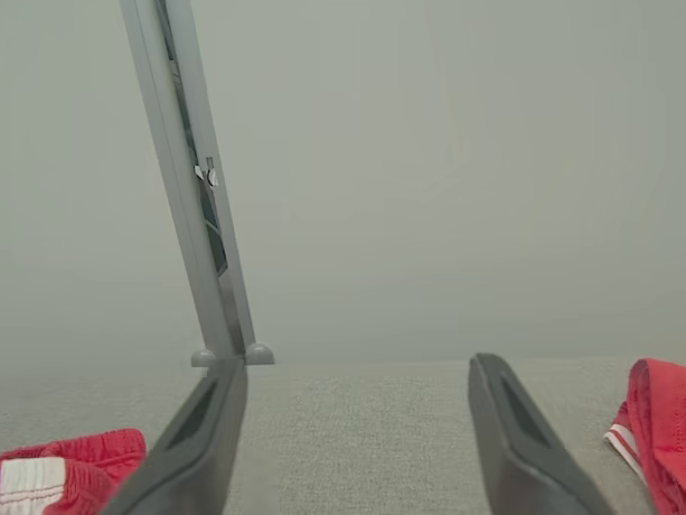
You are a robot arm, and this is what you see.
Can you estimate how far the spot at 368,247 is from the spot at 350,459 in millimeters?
Close to 410 mm.

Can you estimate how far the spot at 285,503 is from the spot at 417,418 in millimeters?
Close to 110 mm.

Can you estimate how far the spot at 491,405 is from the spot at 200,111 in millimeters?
Close to 665 mm.

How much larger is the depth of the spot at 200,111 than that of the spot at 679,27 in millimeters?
110 mm more distance.

